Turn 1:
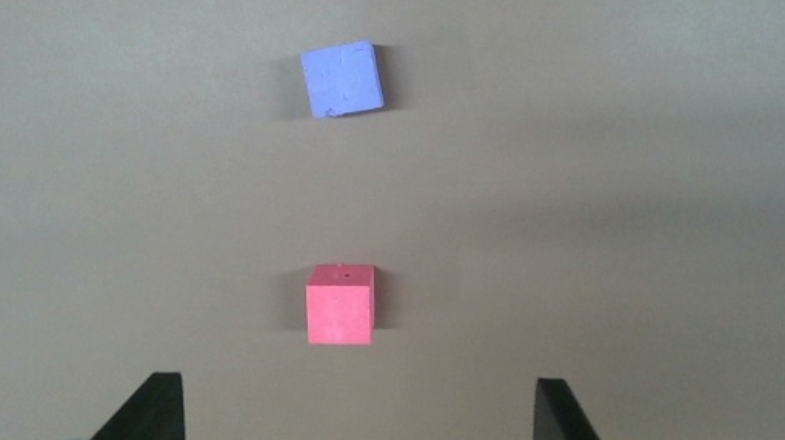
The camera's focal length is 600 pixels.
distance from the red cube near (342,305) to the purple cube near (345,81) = 20.8 centimeters
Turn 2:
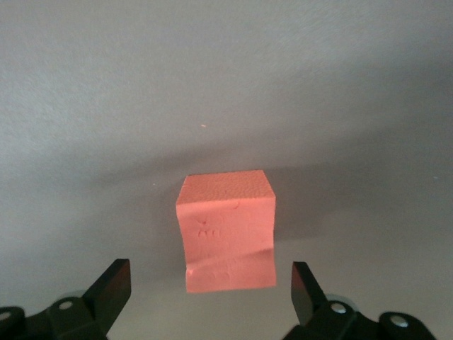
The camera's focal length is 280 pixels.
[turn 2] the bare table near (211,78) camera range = 19.6 centimeters
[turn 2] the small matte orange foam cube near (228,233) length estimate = 8.1 centimeters
